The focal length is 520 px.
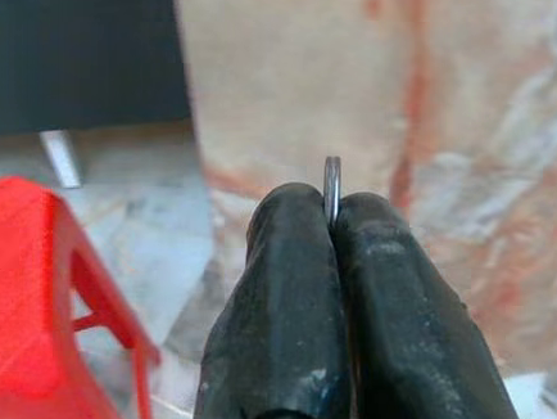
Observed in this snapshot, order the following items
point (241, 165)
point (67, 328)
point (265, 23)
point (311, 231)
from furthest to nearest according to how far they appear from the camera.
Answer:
point (67, 328), point (241, 165), point (265, 23), point (311, 231)

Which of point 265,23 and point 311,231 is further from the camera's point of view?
point 265,23

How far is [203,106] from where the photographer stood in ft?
0.90

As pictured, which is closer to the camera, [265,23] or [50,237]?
[265,23]

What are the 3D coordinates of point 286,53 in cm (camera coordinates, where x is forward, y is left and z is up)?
(26.6, -0.4, 7.8)

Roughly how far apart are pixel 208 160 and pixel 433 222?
0.517ft

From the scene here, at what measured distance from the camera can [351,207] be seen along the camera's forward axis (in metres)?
0.08

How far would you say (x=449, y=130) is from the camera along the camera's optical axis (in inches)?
12.11

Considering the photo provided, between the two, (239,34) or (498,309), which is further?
(498,309)

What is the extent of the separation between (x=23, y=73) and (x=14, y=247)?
495 mm

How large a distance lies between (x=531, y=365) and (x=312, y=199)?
0.48 meters

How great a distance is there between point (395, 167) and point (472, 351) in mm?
263

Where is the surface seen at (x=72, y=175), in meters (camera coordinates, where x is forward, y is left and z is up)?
(1.118, 0.431, 0.070)

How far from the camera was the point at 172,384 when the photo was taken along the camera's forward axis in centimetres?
87.8

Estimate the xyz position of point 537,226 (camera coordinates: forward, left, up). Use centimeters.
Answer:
(36.8, -18.8, -1.3)

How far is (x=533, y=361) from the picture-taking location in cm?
47.0

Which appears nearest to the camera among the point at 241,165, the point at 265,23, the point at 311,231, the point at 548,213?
the point at 311,231

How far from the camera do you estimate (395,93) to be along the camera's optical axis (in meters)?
0.29

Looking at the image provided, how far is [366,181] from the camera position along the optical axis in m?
0.32

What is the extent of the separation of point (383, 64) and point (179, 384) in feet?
2.44

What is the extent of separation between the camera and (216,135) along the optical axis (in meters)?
0.28

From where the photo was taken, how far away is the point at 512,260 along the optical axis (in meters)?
0.38

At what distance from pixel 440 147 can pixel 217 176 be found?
0.14m
